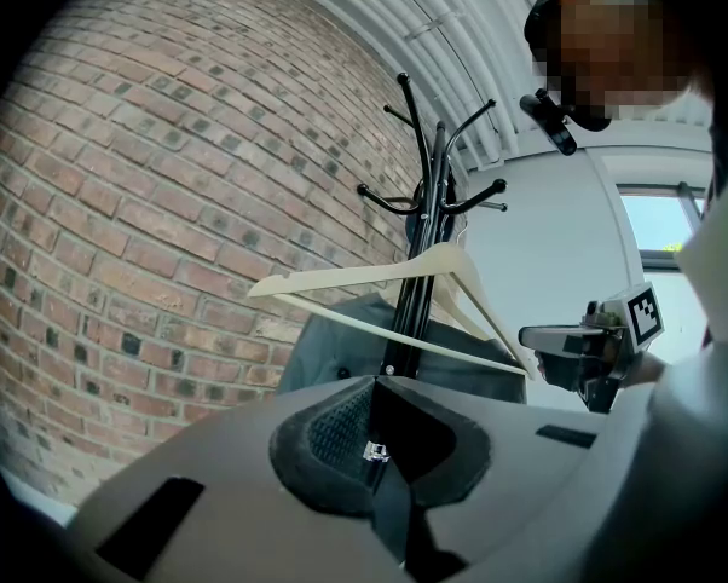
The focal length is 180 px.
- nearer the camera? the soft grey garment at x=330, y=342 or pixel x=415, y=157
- It looks like the soft grey garment at x=330, y=342 is nearer.
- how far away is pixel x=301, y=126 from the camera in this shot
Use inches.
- I'd say 15.8 inches.
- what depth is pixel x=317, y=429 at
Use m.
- Roughly 0.056 metres.
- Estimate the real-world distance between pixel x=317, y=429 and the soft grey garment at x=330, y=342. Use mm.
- Straight line: 319 millimetres.
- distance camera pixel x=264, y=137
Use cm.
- I'd estimate 34.4 centimetres.
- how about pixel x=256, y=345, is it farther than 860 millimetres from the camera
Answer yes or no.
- No
